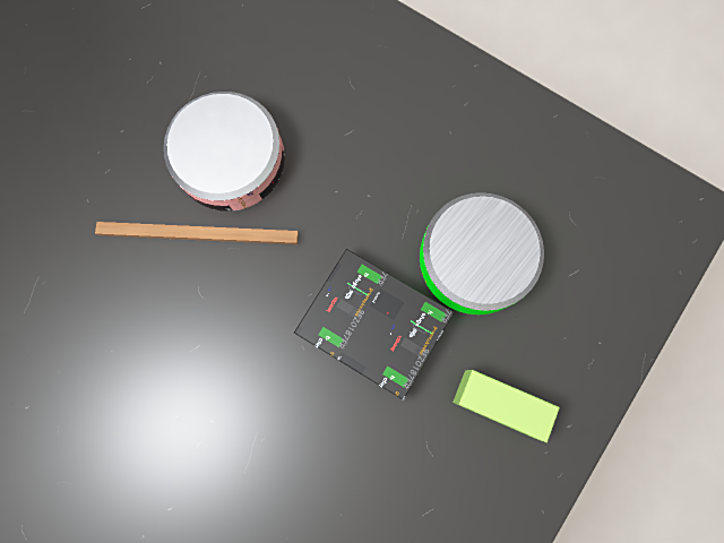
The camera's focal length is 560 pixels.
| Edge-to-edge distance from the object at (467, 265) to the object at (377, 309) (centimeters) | 0.5 centimetres |
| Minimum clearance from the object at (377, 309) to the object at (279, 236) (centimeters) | 3.7 centimetres |
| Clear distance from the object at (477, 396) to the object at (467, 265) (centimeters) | 4.1 centimetres |
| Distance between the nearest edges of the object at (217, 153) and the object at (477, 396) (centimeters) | 19.9 centimetres |
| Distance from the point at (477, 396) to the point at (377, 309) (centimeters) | 9.0 centimetres |
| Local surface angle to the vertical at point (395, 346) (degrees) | 90 deg |
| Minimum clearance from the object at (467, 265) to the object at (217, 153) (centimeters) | 12.0 centimetres |
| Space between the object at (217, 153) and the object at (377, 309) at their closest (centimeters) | 7.7 centimetres |
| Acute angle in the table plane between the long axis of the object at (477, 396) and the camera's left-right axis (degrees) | 23 deg |
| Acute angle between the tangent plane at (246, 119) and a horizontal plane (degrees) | 0 deg |
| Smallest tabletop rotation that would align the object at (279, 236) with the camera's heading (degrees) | 85 deg |
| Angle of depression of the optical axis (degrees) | 79 deg |
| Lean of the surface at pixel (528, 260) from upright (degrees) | 90 deg |
